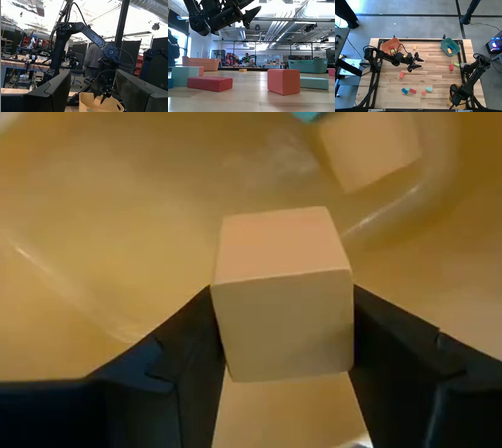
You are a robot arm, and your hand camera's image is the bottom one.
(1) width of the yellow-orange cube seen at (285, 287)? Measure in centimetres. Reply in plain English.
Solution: Edge to edge, the yellow-orange cube seen at (285, 287) spans 3.0 cm.
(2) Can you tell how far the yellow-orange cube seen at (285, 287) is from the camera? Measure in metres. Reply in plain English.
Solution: From where the picture was taken, the yellow-orange cube seen at (285, 287) is about 0.083 m away.
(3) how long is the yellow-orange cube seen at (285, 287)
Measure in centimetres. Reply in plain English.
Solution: Taking its longest dimension, the yellow-orange cube seen at (285, 287) measures about 4.2 cm.
